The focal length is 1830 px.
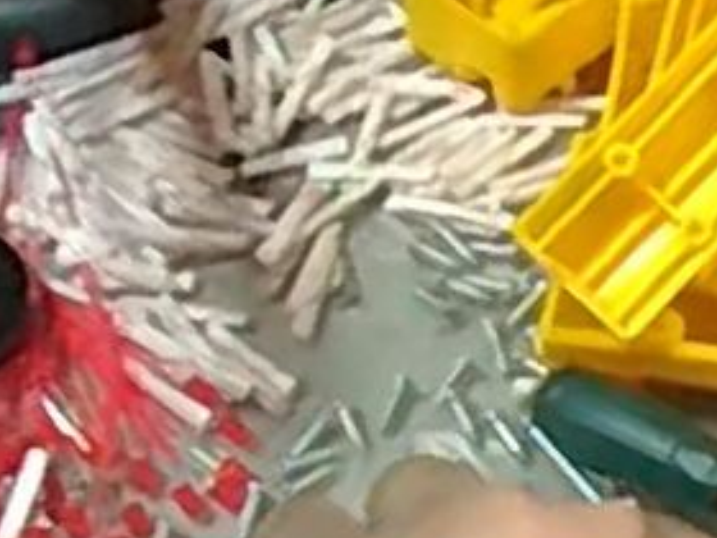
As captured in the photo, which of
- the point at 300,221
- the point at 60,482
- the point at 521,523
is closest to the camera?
the point at 521,523

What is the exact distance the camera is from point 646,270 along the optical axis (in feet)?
1.208

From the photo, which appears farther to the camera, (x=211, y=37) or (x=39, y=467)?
(x=211, y=37)

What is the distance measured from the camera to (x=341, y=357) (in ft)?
1.354

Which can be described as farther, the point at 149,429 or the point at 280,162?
the point at 280,162

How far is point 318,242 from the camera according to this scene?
1.401 feet

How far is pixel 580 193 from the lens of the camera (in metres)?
0.372

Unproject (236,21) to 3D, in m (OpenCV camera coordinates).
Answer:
(-0.031, -0.064, 0.475)

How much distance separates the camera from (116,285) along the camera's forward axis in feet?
1.403

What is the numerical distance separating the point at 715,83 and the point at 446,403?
3.56 inches

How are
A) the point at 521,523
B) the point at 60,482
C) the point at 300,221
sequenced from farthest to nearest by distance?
1. the point at 300,221
2. the point at 60,482
3. the point at 521,523

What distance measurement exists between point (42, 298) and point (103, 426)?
0.038 metres

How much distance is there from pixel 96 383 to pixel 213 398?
0.027 m

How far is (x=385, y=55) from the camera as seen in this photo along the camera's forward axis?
0.464 m

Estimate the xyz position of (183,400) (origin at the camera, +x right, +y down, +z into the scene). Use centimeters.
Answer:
(-3.8, 2.9, 40.5)

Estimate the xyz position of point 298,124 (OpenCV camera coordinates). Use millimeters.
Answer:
(-15, -36, 456)

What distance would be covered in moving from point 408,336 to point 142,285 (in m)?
0.063

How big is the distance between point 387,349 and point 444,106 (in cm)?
7.4

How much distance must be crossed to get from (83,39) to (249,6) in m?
0.043

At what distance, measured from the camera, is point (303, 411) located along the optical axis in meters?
0.399

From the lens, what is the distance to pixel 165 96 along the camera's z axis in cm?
45.8

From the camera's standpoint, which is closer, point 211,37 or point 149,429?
point 149,429

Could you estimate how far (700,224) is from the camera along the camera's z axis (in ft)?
1.189
